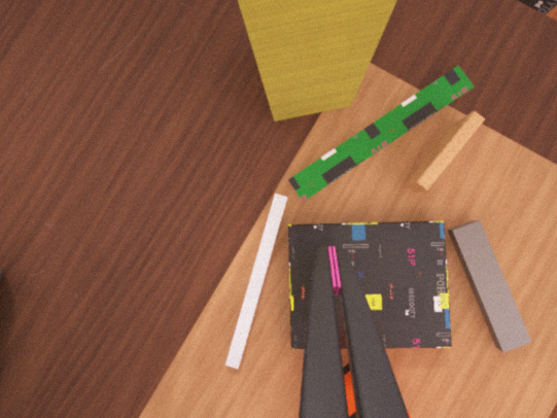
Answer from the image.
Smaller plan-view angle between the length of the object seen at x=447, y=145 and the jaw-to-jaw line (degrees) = 53
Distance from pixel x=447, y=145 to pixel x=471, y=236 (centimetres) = 7.1
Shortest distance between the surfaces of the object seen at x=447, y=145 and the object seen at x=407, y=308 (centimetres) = 2.2
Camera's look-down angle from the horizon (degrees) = 86
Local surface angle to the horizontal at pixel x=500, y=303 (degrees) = 0
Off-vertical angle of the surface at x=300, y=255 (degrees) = 90
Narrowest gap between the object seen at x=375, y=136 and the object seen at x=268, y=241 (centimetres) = 0.8
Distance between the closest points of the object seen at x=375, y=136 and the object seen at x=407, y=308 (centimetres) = 1.7
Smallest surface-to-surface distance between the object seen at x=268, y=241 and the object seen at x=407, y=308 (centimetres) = 0.7
